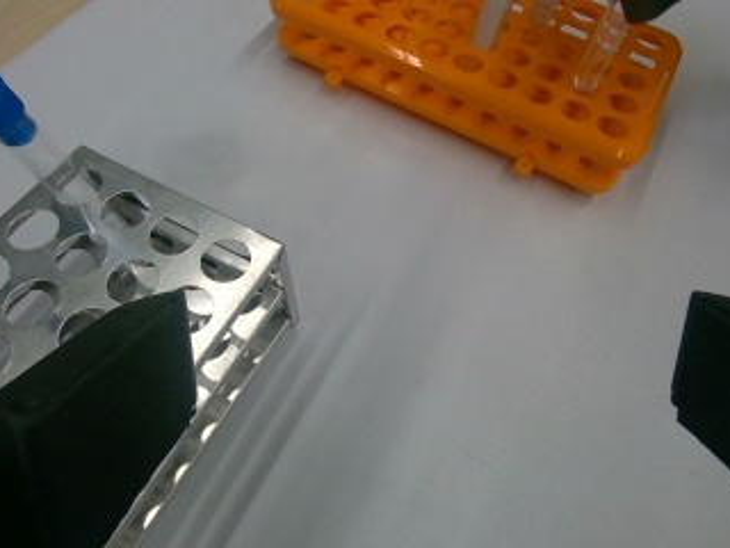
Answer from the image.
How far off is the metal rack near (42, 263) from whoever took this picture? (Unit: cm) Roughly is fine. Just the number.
19
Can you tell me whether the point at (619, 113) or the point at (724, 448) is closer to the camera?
point at (724, 448)
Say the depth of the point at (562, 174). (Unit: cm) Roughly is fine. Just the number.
29
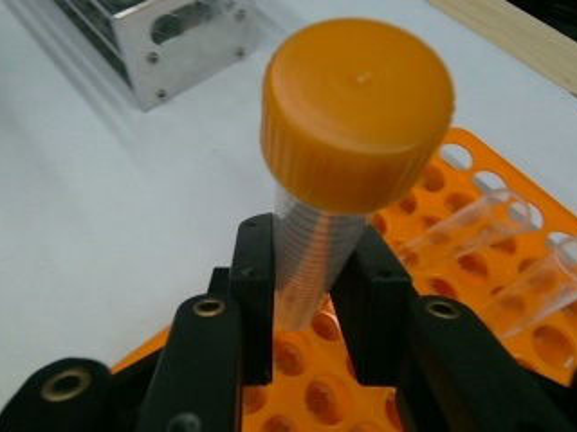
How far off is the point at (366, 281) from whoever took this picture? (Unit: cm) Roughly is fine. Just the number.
8
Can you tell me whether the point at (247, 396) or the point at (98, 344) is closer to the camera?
point at (247, 396)
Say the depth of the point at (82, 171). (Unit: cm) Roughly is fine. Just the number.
24
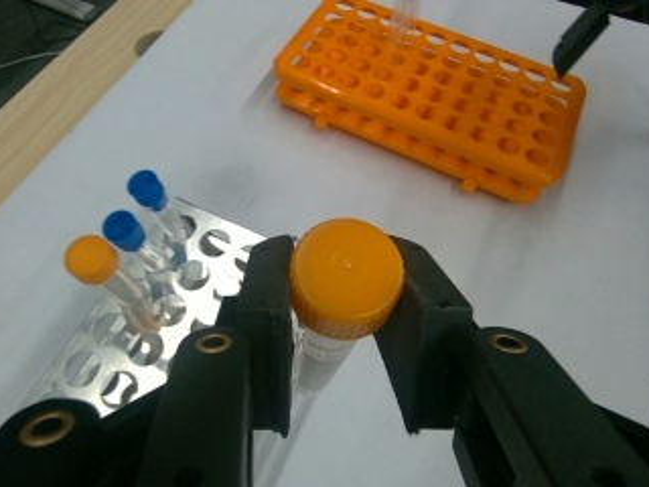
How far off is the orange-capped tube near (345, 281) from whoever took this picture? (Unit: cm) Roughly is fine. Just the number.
9
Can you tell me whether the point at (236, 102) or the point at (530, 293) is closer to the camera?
point at (530, 293)
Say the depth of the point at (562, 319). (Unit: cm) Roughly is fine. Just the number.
33
